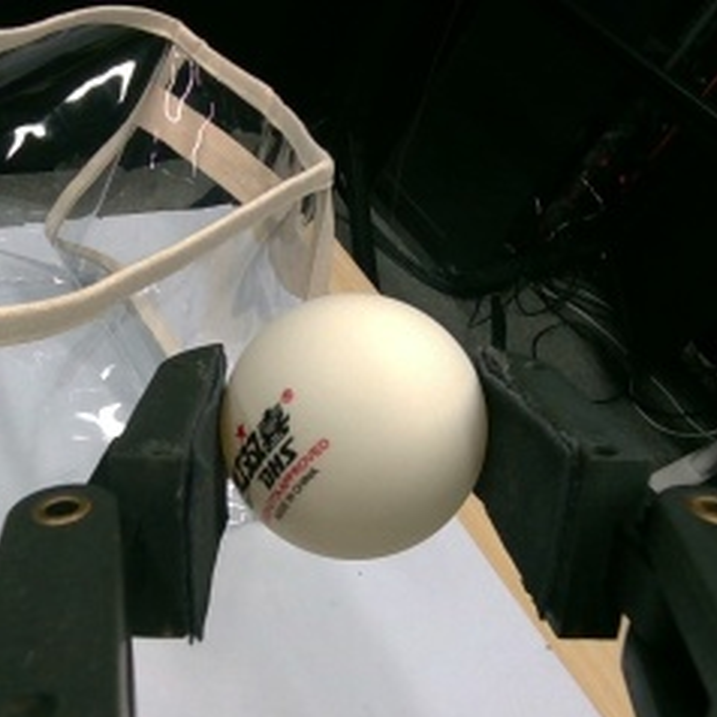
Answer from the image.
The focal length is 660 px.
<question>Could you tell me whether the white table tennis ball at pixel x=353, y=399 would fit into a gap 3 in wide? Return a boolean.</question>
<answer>true</answer>
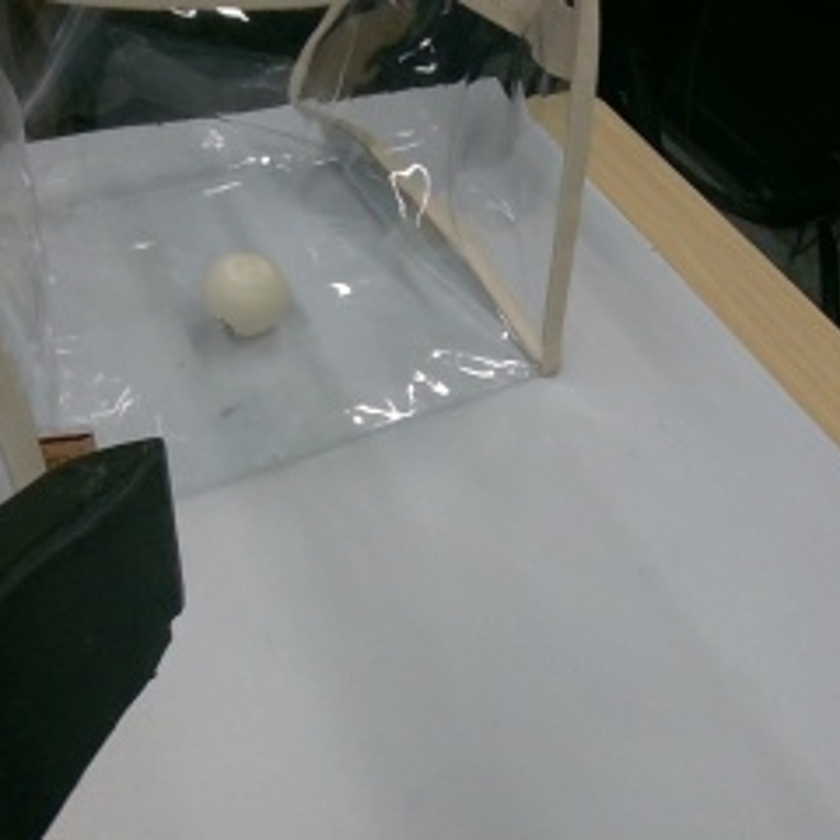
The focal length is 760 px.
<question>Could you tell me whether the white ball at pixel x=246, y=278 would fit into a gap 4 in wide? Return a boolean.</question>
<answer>true</answer>
